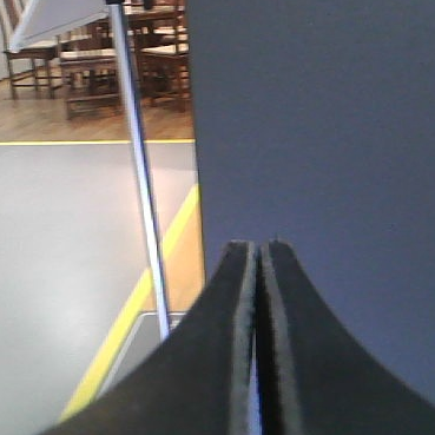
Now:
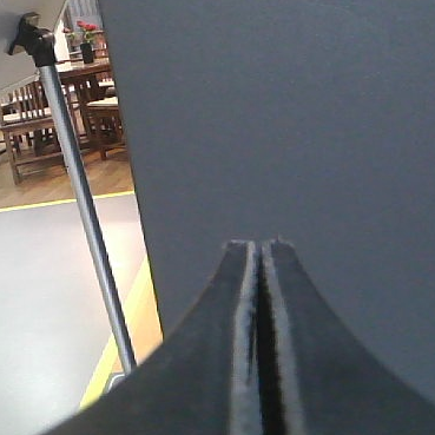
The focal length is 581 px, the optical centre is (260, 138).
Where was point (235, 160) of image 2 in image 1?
[297, 116]
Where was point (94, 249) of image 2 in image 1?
[141, 191]
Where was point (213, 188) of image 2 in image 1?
[273, 141]
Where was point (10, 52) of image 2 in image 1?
out of view
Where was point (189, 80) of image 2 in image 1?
[261, 29]
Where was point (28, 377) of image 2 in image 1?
[65, 303]
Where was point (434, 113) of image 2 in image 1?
out of view
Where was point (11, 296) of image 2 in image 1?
[55, 225]
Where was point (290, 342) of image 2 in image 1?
on the gripper
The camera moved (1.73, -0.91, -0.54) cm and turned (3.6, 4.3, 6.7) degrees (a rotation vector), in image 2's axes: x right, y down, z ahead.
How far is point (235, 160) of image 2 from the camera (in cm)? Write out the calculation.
In image 1: (297, 116)
Lens distortion: small
Without the rotation = (297, 116) rotated by (-3.6, -4.3, -6.7) degrees = (253, 151)
Shift in x = 253 − 235 = 18 px
Pixels from centre = 253 − 260 = -7 px
Depth = (focal length × move right − pixels from centre × move ahead) ÷ shift = (581 × 1.73 − (-7) × (-0.54)) ÷ 18 = (1005.13 − 3.78) ÷ 18 = 1001.35 ÷ 18 = 55.6 cm
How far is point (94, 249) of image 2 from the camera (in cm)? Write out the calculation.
In image 1: (141, 191)
Lens distortion: small
Without the rotation = (141, 191) rotated by (-3.6, -4.3, -6.7) degrees = (103, 246)
Shift in x = 103 − 94 = 9 px, too small to triangulate
Depth ≈ 93.5 cm
